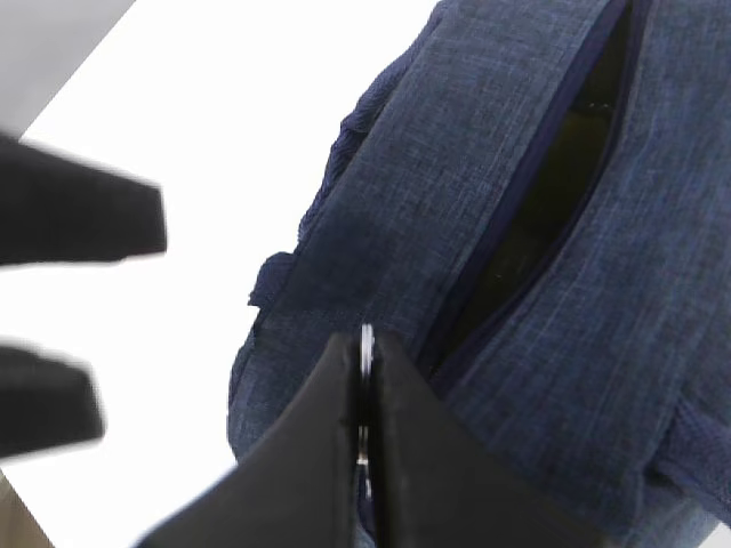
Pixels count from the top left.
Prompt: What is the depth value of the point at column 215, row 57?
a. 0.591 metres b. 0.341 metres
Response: a

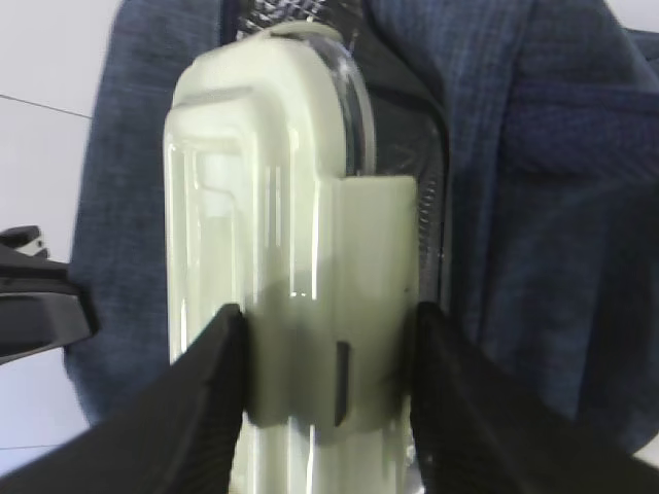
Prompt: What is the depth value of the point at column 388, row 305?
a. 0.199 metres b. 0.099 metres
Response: b

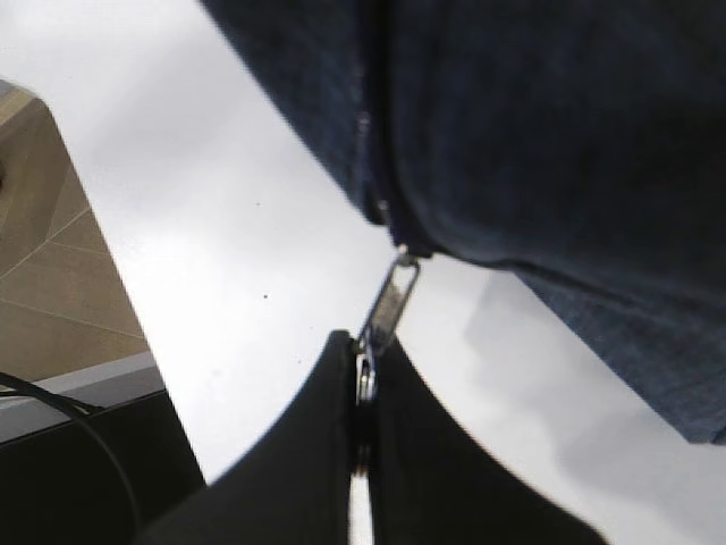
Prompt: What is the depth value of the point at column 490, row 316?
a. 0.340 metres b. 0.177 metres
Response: b

